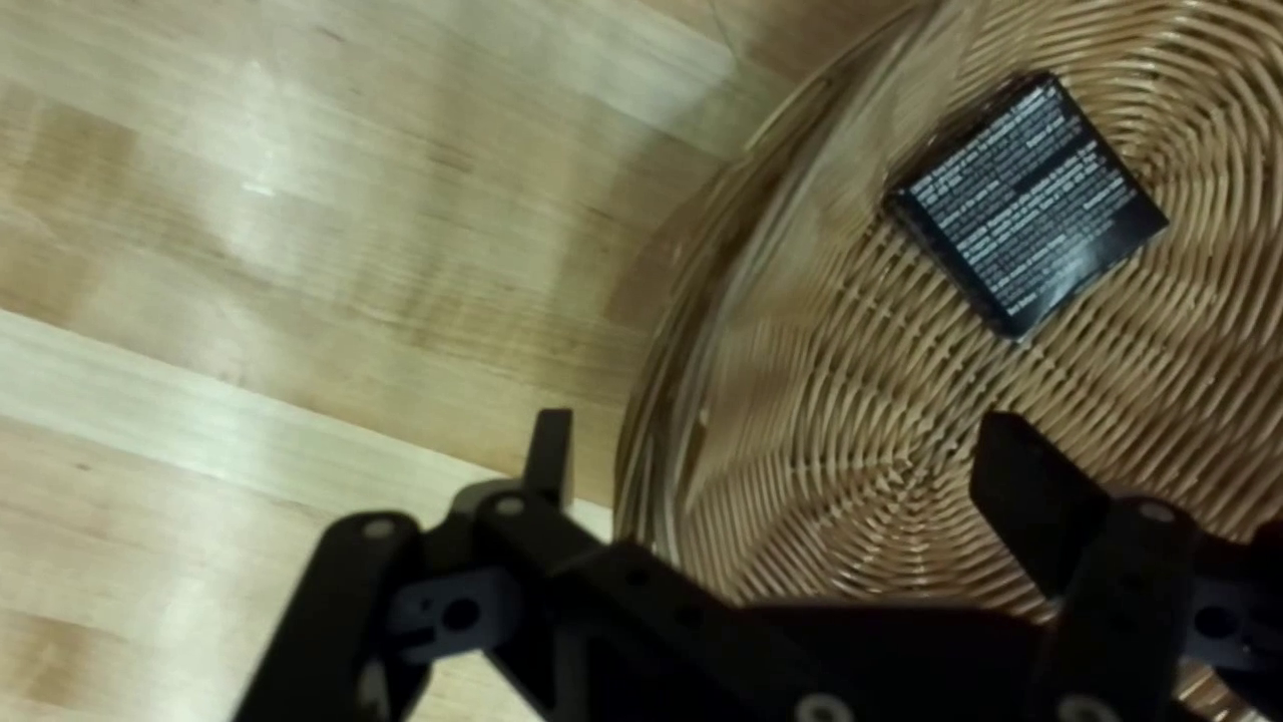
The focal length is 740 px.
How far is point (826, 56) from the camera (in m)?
0.20
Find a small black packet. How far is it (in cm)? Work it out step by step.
Pixel: (1032, 205)
Opposite edges: (963, 133), (1088, 285)
Apparent size = √((1088 - 963)² + (285 - 133)²) = 197 px
Physical size ≈ 5.5 cm
Distance = focal length × physical size / apparent size = 740 × 5.5 / 197 = 20.7 cm
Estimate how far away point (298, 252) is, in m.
0.19
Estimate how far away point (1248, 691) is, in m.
0.11
